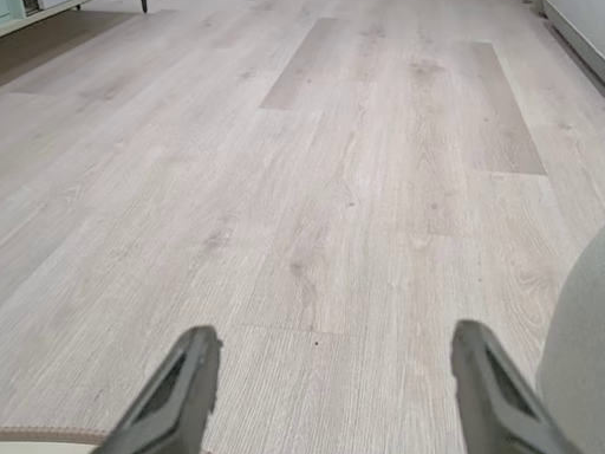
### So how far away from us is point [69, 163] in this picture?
1.39 meters

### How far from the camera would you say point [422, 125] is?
1.60 meters

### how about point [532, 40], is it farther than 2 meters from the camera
Yes

